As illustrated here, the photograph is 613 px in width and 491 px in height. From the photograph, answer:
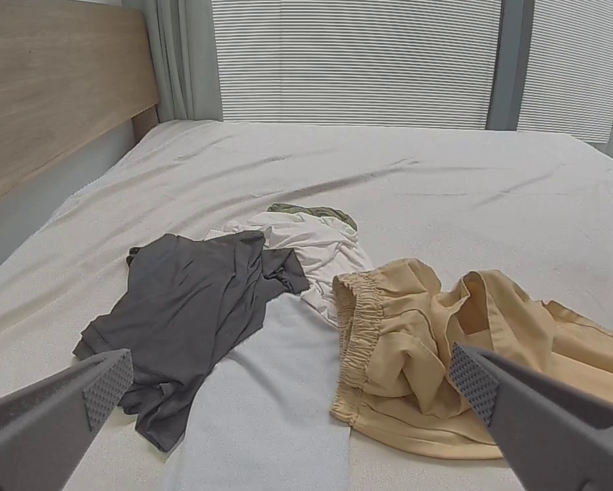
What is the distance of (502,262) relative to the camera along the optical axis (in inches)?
23.07

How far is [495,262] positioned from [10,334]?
0.775 meters

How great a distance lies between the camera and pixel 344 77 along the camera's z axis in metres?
1.395

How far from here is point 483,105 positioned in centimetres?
152.0

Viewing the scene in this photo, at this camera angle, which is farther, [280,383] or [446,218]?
[446,218]

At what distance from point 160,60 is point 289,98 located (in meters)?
0.583

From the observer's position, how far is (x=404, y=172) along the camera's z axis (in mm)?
913

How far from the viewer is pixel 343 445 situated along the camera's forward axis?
0.325 meters

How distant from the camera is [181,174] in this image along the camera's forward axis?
2.757 ft

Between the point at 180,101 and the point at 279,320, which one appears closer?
the point at 279,320

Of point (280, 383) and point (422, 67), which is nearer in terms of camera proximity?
point (280, 383)

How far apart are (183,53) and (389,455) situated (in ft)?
4.514

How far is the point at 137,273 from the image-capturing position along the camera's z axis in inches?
19.04

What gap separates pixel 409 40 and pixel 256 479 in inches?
63.43

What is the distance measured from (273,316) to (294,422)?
14.1 cm

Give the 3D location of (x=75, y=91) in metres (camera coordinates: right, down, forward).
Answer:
(-0.605, -0.384, 0.713)

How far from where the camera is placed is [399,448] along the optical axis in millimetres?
325

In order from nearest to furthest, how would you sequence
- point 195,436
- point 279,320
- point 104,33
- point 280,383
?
1. point 195,436
2. point 280,383
3. point 279,320
4. point 104,33

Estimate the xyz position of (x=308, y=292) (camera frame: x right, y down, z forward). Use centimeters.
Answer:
(0.3, 6.4, 47.1)

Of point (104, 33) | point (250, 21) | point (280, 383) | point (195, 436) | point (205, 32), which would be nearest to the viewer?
point (195, 436)

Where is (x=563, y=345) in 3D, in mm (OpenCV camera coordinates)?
(302, 128, 352)

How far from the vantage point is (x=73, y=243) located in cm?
55.9

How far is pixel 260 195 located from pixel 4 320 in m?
0.551
